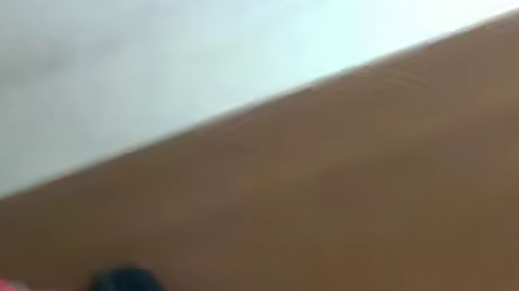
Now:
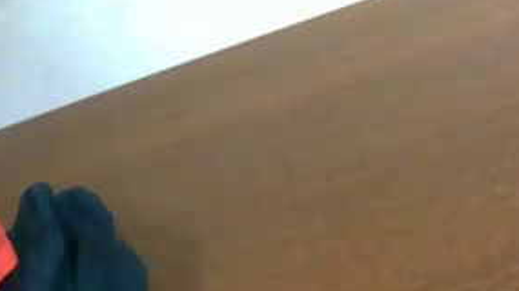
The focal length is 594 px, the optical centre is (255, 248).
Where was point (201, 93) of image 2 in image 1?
[231, 159]
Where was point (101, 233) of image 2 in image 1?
out of view
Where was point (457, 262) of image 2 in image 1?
out of view
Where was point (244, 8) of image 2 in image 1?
[267, 73]
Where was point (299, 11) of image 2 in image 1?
[317, 75]
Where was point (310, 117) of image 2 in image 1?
[334, 194]
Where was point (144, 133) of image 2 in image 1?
[182, 199]
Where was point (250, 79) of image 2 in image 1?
[276, 146]
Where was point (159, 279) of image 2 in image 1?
out of view
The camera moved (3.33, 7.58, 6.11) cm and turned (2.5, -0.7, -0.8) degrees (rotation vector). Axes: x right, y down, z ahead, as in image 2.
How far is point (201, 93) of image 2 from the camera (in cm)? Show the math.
In image 1: (231, 159)
Lens distortion: small
Without the rotation = (231, 159) rotated by (-2.5, 0.7, 0.8) degrees = (239, 185)
Shift in y = 185 − 93 = 92 px
Pixels from centre = 185 − 248 = -63 px
Depth = (focal length × move down − pixels from centre × move ahead) / shift = (594 × 7.58 − (-63) × 6.11) / 92 = (4502.52 − (-384.93)) / 92 = 4887.45 / 92 = 53.1 cm
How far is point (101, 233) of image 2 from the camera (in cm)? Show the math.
In image 1: out of view, so can't triangulate
Estimated depth ≈ 36.4 cm
